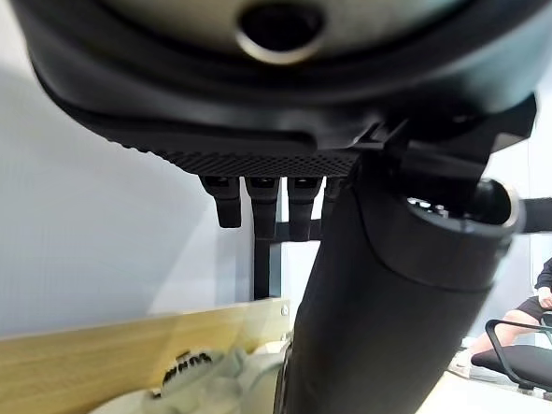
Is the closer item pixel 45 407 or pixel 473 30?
pixel 473 30

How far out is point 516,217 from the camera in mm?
53

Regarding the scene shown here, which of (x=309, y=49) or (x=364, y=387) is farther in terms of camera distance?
(x=364, y=387)

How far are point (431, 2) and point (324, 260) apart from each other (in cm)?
5.1

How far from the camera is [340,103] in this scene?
4.9cm

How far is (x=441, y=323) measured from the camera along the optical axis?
0.06 m

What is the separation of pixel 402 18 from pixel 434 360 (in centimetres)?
6.8

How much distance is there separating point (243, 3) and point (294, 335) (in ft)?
0.26

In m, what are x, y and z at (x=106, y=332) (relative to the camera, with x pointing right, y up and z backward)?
(-0.098, -0.072, -0.163)

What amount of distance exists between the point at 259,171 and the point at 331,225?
3.4 cm

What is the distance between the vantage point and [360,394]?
0.227 ft

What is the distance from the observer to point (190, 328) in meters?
0.20

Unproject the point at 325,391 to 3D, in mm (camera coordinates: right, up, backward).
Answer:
(13, -49, -73)

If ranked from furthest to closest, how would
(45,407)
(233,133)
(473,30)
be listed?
1. (45,407)
2. (233,133)
3. (473,30)

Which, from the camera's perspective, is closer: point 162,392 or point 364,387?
point 364,387

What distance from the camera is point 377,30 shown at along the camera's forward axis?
4.2cm

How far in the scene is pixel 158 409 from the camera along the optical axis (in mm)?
142

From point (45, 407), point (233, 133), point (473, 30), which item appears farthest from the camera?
point (45, 407)

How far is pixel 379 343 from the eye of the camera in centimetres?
6.2

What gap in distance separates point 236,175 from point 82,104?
4.7cm

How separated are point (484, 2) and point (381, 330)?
0.195 feet

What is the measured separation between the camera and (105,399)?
156 mm

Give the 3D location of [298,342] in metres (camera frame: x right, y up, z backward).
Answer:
(0.007, -0.040, -0.080)
